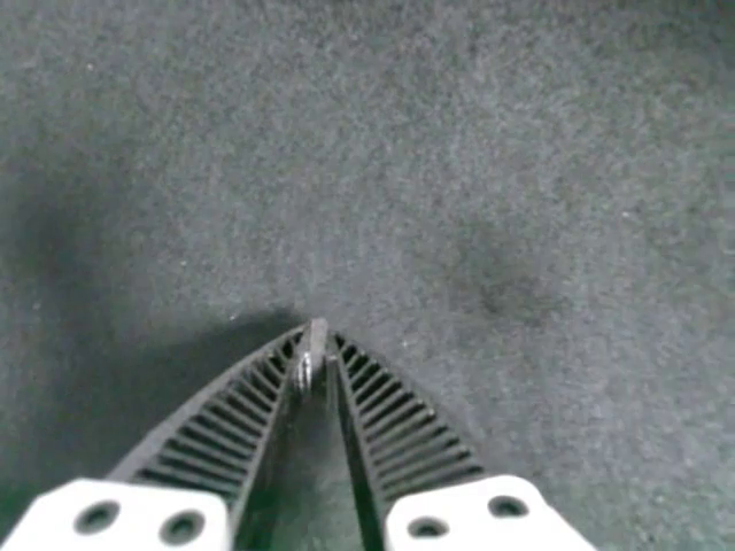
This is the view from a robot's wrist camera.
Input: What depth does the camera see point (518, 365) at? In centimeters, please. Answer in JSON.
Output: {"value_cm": 12.3}
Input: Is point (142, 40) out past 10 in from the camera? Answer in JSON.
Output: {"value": false}
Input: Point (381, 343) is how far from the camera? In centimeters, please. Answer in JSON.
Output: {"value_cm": 13.0}
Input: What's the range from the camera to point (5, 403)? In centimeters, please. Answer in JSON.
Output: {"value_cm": 14.6}
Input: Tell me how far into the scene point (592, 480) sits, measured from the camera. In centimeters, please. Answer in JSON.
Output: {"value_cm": 11.8}
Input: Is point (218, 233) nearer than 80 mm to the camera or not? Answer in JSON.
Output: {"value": false}
